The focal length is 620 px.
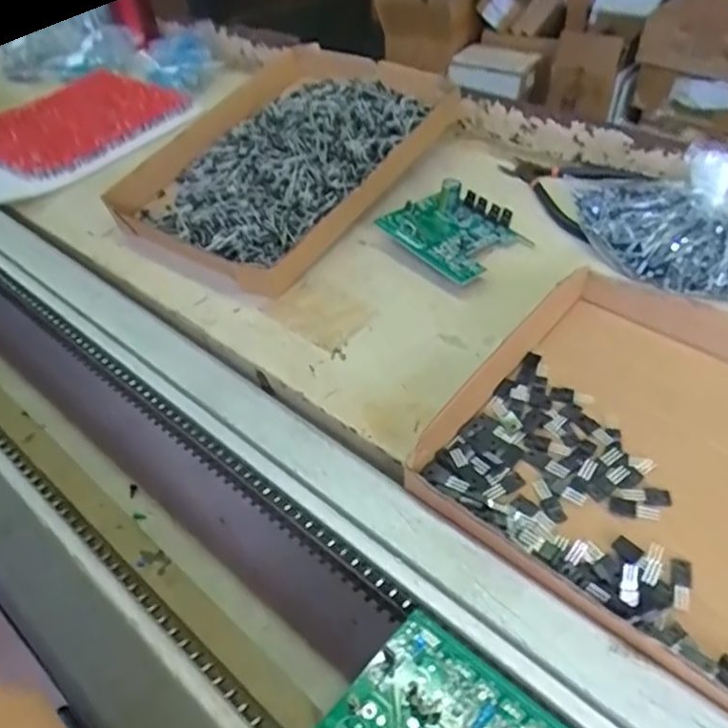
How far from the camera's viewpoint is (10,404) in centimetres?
62.7

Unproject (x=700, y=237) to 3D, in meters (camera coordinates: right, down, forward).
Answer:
(0.264, -0.099, 0.492)

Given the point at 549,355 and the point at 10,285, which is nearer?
the point at 549,355

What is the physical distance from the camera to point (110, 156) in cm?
79.9

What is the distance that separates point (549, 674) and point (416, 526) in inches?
3.98

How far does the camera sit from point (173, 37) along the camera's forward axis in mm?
1085

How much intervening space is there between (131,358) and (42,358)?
0.43m

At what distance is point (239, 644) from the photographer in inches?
17.69

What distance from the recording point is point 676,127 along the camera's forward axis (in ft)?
8.00

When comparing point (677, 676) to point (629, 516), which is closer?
point (677, 676)

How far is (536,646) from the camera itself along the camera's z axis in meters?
0.30

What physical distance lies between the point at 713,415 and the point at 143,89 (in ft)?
2.81

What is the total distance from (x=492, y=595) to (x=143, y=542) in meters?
0.30

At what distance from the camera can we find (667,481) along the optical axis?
380 millimetres

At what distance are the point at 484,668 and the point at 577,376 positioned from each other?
211mm

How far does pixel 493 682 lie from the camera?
304mm

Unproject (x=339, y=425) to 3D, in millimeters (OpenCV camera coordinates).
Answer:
(-17, 44, 446)

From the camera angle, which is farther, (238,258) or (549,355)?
(238,258)

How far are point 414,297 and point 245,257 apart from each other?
0.526 feet

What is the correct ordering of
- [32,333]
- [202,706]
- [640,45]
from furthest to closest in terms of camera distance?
1. [640,45]
2. [32,333]
3. [202,706]

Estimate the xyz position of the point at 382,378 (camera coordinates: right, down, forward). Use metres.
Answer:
(0.014, 0.011, 0.476)

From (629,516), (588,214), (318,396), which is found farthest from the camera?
(588,214)

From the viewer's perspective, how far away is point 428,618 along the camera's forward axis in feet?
1.08
